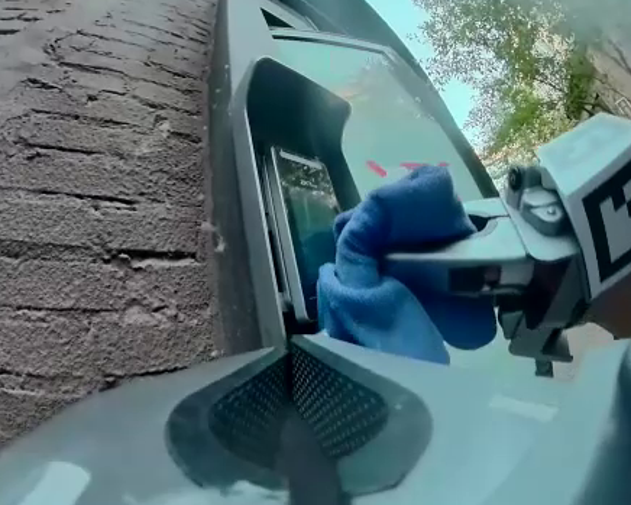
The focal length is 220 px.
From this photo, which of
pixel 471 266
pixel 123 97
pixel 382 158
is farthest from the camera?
pixel 382 158

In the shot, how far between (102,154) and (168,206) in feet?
0.392

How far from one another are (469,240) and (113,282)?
0.316 m

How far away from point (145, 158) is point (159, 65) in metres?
0.262

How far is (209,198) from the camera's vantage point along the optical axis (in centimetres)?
25.4

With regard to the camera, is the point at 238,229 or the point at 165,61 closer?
the point at 238,229

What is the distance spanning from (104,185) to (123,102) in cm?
16.7

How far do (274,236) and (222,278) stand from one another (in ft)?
0.294

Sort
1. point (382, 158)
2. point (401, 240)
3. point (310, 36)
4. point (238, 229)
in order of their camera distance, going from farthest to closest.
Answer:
point (310, 36) > point (382, 158) > point (238, 229) > point (401, 240)

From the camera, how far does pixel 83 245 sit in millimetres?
156

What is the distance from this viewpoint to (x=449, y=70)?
2.385 meters

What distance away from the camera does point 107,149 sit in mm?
192

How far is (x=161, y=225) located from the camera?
0.225 m

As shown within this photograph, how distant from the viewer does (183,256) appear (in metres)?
0.236

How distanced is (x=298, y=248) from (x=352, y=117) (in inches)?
27.23

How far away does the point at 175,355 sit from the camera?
197 millimetres

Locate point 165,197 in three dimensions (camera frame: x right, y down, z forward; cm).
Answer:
(-19.4, -7.0, 23.8)

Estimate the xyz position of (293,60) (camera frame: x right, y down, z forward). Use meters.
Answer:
(-0.073, -0.816, 0.725)

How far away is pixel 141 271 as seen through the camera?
0.197 m

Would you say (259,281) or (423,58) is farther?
(423,58)

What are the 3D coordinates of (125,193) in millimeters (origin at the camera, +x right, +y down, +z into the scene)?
(-231, -69, 201)

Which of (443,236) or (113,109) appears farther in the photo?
(113,109)

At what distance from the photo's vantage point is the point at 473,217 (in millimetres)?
155
